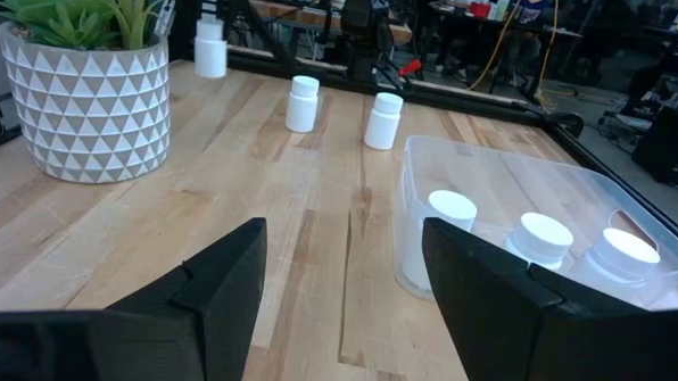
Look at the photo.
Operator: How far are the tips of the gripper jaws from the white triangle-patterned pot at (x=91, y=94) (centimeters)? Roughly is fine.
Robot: Roughly 29 cm.
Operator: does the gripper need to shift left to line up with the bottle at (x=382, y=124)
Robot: Nope.
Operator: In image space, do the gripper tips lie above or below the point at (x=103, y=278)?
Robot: Above.
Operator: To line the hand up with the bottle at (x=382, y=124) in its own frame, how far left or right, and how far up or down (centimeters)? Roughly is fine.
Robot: Right: 7 cm, then down: 6 cm.
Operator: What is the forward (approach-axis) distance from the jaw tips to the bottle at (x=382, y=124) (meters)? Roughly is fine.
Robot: Roughly 0.40 m.
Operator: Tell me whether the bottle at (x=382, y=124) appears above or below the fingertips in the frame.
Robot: Above.
